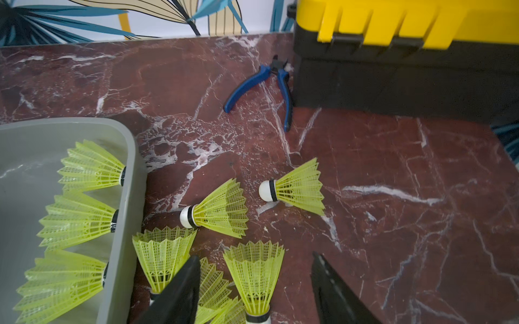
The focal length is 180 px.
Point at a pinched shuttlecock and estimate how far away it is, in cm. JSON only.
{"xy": [92, 170], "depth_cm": 22.3}
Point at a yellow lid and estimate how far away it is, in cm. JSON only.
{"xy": [442, 22], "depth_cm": 16.1}
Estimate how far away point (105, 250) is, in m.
0.23
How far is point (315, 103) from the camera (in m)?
0.29
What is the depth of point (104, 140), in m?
0.25
